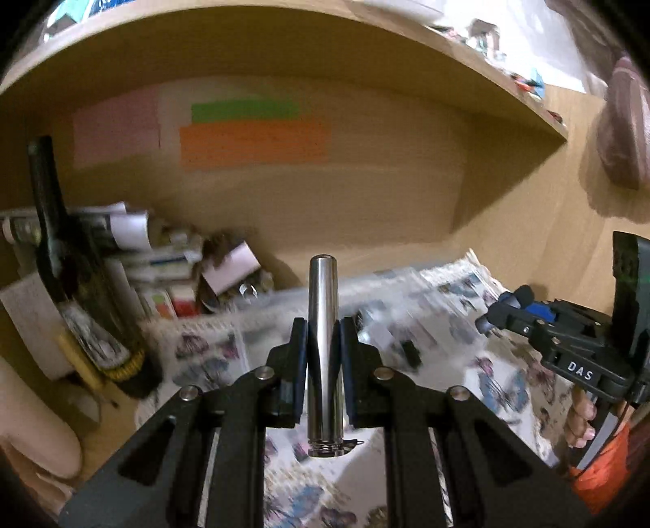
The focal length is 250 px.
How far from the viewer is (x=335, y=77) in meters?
0.26

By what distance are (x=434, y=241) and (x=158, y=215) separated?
0.54m

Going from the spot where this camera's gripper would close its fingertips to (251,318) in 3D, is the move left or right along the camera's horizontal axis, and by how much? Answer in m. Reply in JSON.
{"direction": "left", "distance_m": 0.094}

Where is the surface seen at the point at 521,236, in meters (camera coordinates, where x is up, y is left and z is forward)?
(0.047, -0.354, 0.345)

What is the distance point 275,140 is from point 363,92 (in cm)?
15.1

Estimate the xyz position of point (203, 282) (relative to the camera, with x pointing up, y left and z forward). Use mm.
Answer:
(-26, 157, 296)

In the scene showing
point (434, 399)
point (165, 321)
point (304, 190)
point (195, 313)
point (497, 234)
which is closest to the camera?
point (434, 399)

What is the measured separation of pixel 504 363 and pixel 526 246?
210mm

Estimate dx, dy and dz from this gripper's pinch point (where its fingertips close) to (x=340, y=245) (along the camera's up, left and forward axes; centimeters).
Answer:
(6.5, -2.7, 30.5)

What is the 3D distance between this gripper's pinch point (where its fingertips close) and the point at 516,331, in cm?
14.7

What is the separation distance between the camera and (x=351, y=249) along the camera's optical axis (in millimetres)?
449

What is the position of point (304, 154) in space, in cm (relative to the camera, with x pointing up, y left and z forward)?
(15.4, 2.8, 33.1)

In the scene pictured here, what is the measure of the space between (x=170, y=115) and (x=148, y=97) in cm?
4.4

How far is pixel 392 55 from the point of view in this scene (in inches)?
5.65

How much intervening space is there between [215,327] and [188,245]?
108mm

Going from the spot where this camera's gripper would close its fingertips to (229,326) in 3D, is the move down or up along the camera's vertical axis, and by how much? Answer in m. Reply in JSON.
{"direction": "down", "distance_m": 0.047}

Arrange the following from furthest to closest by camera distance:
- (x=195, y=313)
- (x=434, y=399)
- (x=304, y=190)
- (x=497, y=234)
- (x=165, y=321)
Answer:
(x=497, y=234), (x=304, y=190), (x=195, y=313), (x=165, y=321), (x=434, y=399)

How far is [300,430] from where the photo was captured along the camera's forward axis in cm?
20.9

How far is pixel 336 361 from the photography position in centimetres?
10.6

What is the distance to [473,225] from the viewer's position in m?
0.45

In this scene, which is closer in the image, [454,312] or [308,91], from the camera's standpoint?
[308,91]

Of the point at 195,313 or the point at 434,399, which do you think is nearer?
the point at 434,399

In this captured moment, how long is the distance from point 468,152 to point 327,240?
0.35 metres

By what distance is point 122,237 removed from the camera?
184 mm

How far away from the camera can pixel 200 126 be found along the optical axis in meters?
0.26

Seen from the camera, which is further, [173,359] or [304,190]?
[304,190]

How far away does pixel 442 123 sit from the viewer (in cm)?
37.0
